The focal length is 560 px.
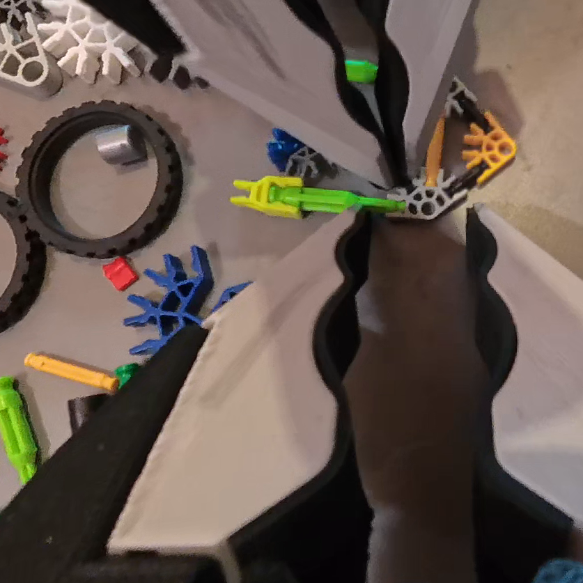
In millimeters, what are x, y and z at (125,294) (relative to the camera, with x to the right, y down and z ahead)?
(-42, 1, 171)

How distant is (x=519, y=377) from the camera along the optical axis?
78 mm

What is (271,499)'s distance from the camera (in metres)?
0.07

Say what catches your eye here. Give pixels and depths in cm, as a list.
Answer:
- yellow clip (275, 196): 15.8 cm
- grey connector (427, 202): 14.7 cm
- yellow corner connector (490, 148): 14.5 cm
- blue snowflake connector (173, 304): 16.5 cm

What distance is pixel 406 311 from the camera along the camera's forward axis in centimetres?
14.7

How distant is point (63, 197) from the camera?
0.18 m

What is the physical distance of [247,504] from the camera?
0.231 feet

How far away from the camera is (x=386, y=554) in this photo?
0.14 m

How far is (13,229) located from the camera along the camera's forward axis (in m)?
0.18

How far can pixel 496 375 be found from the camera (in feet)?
0.33

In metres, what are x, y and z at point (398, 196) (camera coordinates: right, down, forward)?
(0.031, -0.026, 0.149)
